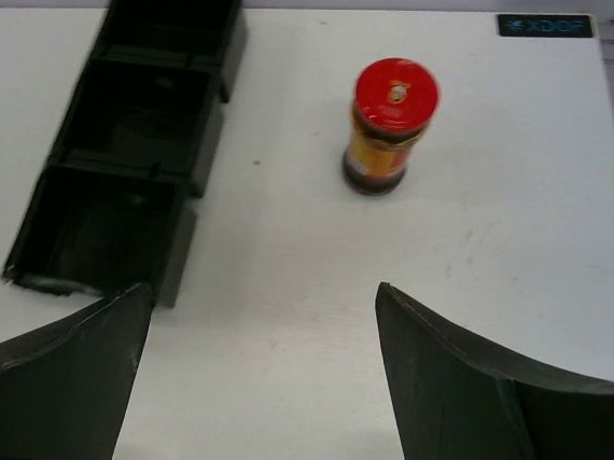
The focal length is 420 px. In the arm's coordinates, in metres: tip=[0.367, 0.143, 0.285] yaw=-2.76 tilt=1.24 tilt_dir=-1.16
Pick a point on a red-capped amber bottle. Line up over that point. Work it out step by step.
Red-capped amber bottle: at (390, 125)
Going straight down, the gripper lands at: (295, 362)
Error right in the picture ≈ 0.078 m
Error up in the picture ≈ 0.162 m
Picture right, in the arm's axes = (cos(yaw), sin(yaw)) = (cos(-2.76), sin(-2.76)) = (-0.928, -0.372)
Picture up, in the arm's axes = (-sin(yaw), cos(yaw)) = (0.372, -0.928)
Move = error right · picture right + error up · picture up = 0.078 · (-0.928, -0.372) + 0.162 · (0.372, -0.928) = (-0.012, -0.179) m
New position = tip + move = (0.367, 0.143) + (-0.012, -0.179) = (0.355, -0.036) m
Distance to move = √((-0.012)² + (-0.179)²) = 0.179 m
Lined up to begin with (within 0.02 m)? 0.179 ≥ 0.02, so no
